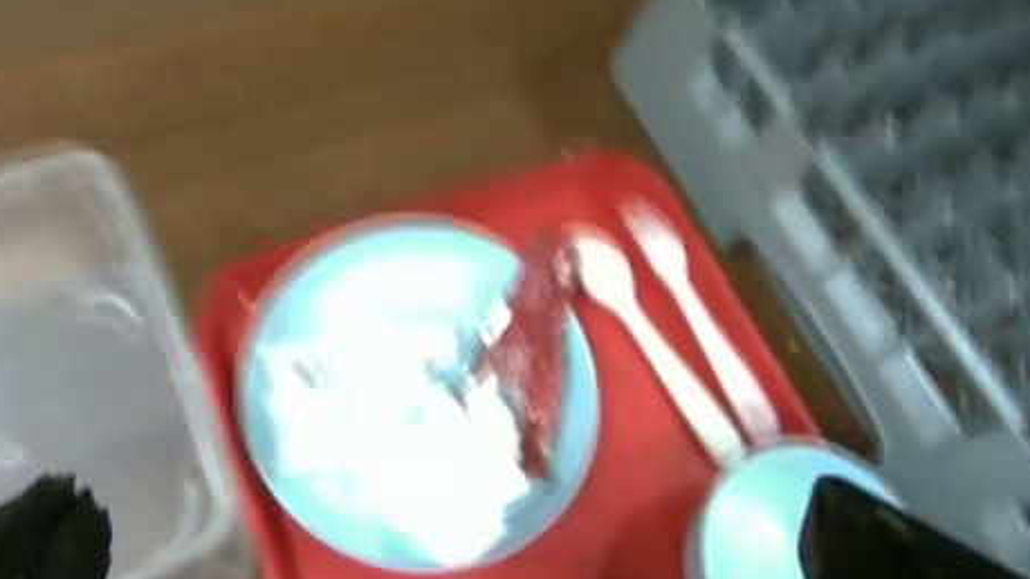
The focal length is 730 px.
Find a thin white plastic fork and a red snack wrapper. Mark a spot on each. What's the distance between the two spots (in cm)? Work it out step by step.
Thin white plastic fork: pixel (649, 227), depth ≈ 45.5 cm
Red snack wrapper: pixel (526, 355), depth ≈ 38.7 cm
Offset across the image ≈ 10.9 cm
Depth offset = 45.5 − 38.7 = 6.8 cm
Straight-line distance = √(offset across the image² + depth offset²) = √(10.9² + 6.8²) = 12.8 cm
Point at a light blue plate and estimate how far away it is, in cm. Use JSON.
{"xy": [416, 272], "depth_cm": 41.7}
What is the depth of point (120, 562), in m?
0.334
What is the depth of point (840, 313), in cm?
39.9
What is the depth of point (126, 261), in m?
0.391
